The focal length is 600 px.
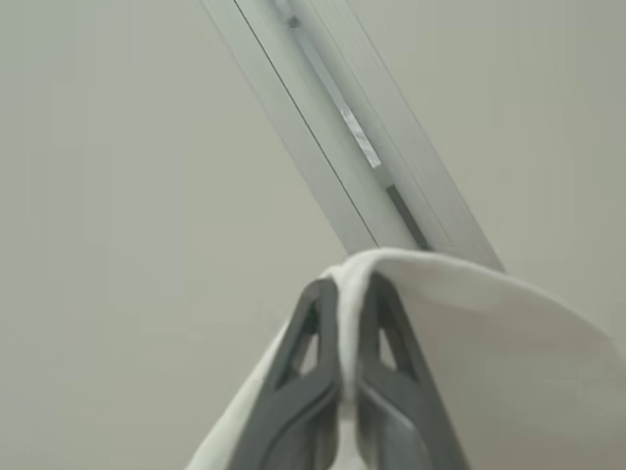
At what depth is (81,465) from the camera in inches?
17.34

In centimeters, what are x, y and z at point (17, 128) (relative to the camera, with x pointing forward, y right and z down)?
(41.3, -20.2, -7.3)

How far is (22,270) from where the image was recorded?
0.433m

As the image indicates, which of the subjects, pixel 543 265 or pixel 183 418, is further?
pixel 183 418

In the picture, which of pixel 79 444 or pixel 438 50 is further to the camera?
pixel 79 444

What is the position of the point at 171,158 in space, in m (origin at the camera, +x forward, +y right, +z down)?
(0.371, -0.087, -0.047)

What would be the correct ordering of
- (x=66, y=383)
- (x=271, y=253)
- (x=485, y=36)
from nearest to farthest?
(x=485, y=36), (x=271, y=253), (x=66, y=383)

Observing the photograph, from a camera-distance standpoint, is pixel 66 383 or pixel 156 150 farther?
pixel 66 383

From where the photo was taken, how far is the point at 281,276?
36.3 cm

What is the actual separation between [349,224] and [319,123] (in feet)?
0.196

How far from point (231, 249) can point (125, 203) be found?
7.9 centimetres

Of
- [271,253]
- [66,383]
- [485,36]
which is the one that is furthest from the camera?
[66,383]

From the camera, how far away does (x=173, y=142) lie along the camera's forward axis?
369 millimetres

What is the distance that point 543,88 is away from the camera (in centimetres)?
29.6

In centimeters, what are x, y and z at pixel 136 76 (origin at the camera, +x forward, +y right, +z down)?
(37.1, -11.0, -9.8)

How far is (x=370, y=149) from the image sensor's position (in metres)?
0.335

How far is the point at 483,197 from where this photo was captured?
1.044 feet

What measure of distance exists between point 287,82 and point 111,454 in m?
0.283

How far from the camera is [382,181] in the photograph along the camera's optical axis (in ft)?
1.104

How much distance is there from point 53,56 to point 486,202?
29.1 centimetres

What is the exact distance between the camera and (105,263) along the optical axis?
0.406 m

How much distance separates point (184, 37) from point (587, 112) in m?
0.229

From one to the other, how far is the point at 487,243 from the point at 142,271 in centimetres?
21.9
